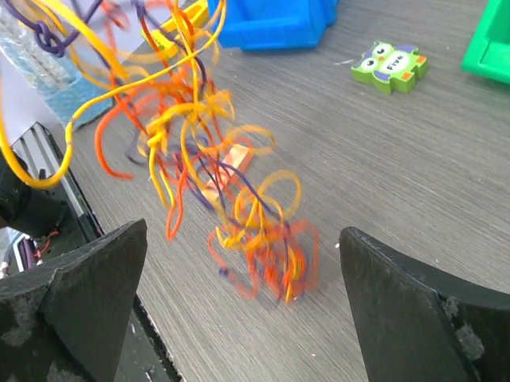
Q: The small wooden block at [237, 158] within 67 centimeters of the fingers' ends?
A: Yes.
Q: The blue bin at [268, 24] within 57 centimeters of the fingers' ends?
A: Yes.
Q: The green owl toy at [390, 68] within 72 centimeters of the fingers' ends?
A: Yes.
